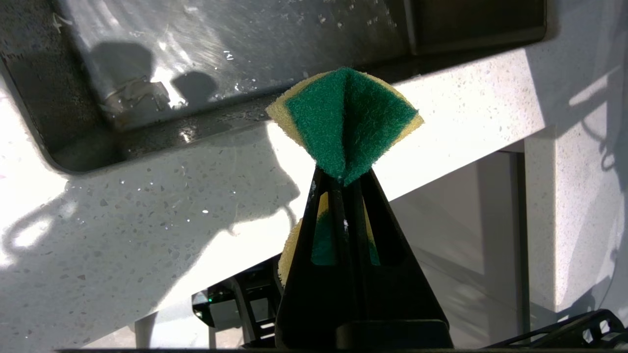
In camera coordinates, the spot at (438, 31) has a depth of 0.48 m.
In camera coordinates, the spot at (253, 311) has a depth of 0.82 m.
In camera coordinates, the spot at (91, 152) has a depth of 0.23 m.
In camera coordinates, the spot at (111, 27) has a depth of 0.35 m.
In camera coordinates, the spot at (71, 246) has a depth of 0.18 m.
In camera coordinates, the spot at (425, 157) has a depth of 0.29 m.
